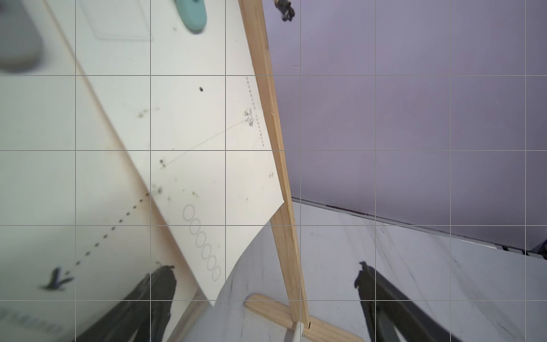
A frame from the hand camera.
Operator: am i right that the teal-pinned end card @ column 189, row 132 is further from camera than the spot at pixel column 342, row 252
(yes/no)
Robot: No.
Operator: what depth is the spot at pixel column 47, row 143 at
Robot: 6cm.
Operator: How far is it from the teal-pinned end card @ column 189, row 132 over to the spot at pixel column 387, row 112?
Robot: 49cm.
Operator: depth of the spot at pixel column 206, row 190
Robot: 11cm.
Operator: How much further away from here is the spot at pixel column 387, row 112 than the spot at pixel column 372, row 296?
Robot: 37cm.
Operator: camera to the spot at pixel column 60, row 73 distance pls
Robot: 6cm.
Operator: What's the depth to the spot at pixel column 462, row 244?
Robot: 44cm.
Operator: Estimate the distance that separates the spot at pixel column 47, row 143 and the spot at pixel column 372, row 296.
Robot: 13cm.
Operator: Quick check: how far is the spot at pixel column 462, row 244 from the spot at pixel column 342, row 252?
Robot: 27cm.
